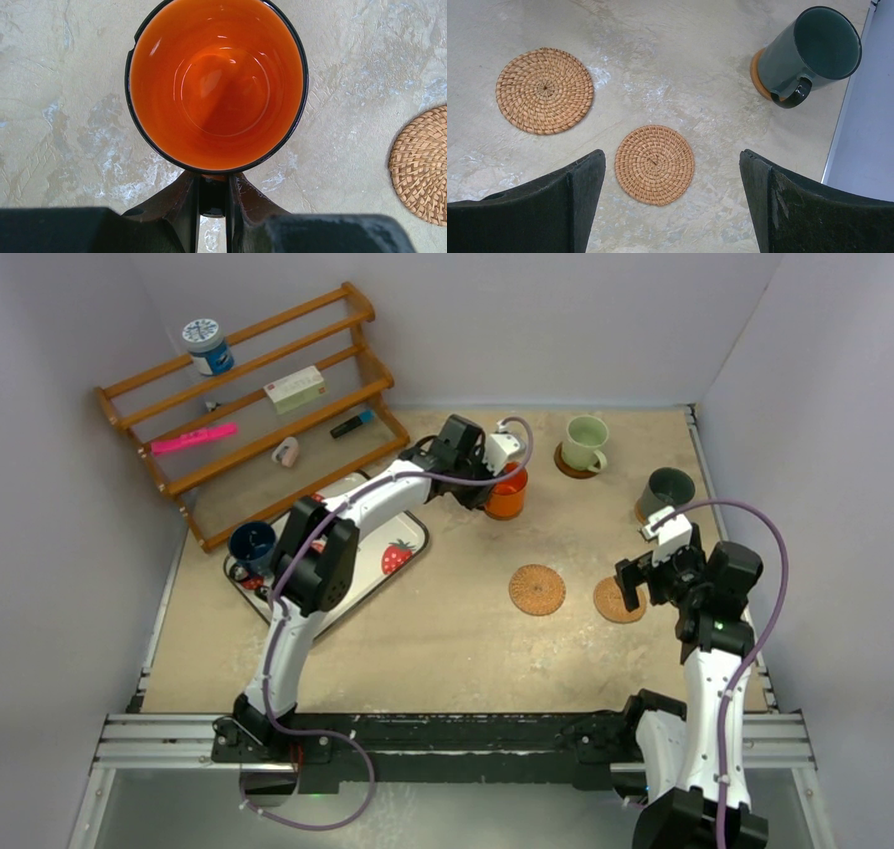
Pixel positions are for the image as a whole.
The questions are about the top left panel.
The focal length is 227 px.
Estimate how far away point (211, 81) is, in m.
0.154
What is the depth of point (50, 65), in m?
0.201
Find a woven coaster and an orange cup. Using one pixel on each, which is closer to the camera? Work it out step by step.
Woven coaster: pixel (422, 164), depth: about 19.3 cm
Orange cup: pixel (216, 79), depth: about 15.4 cm
Comparison: 15.4 < 19.3
Answer: orange cup
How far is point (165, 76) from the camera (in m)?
0.130
